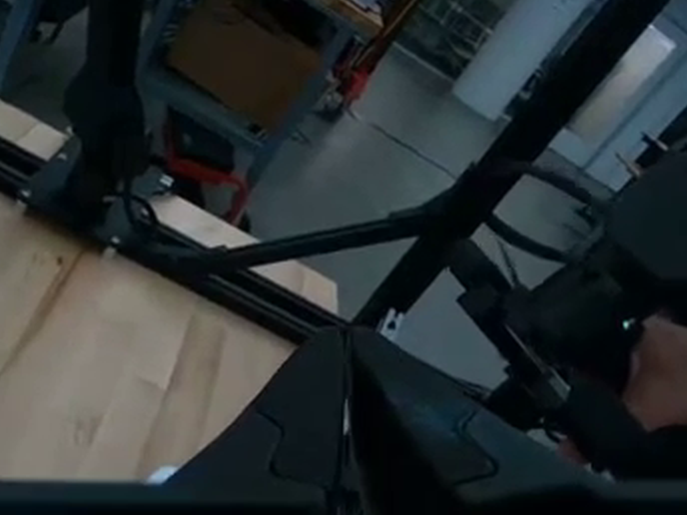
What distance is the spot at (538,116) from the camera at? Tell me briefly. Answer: The spot at (538,116) is at a depth of 25.9 inches.
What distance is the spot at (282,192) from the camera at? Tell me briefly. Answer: The spot at (282,192) is at a depth of 130.6 inches.
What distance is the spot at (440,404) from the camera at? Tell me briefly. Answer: The spot at (440,404) is at a depth of 3.0 inches.
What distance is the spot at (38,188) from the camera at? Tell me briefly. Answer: The spot at (38,188) is at a depth of 27.3 inches.
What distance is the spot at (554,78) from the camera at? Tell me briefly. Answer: The spot at (554,78) is at a depth of 25.5 inches.
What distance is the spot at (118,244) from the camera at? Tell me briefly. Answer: The spot at (118,244) is at a depth of 28.3 inches.
